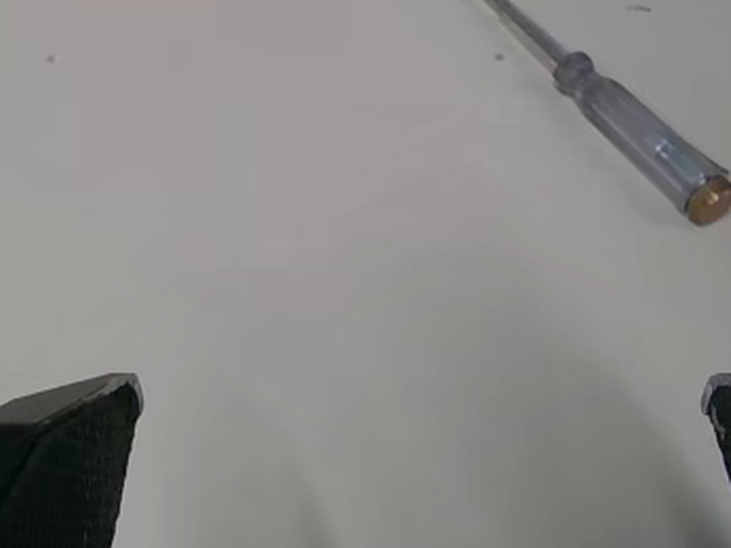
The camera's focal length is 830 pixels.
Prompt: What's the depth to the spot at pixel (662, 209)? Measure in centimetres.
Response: 22.3 cm

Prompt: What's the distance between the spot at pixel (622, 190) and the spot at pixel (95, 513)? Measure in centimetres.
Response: 18.1 cm

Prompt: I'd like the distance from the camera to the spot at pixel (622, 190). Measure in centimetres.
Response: 22.8 cm

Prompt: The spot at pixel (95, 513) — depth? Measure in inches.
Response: 3.3 in

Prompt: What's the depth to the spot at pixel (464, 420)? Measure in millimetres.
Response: 177 mm

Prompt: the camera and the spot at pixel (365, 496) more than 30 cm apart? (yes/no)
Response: No

